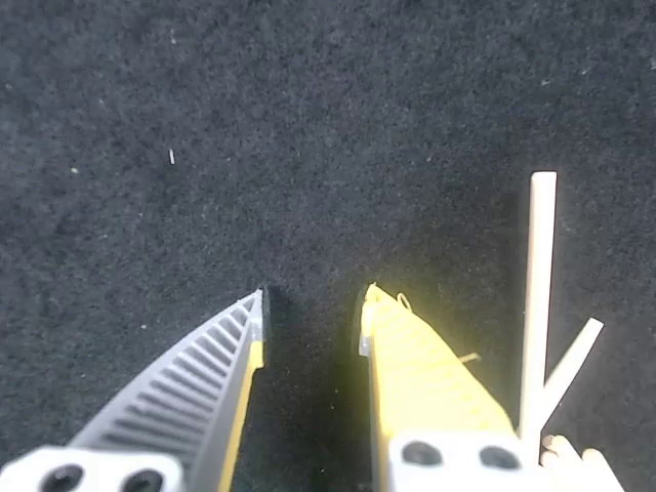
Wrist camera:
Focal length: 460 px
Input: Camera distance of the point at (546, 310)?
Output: Roughly 14.5 cm.
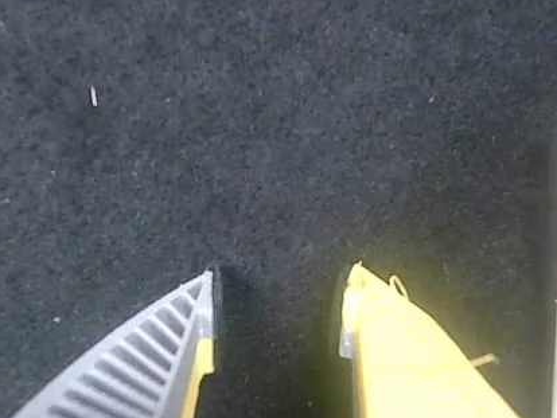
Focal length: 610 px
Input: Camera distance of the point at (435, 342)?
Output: Roughly 10.6 cm.
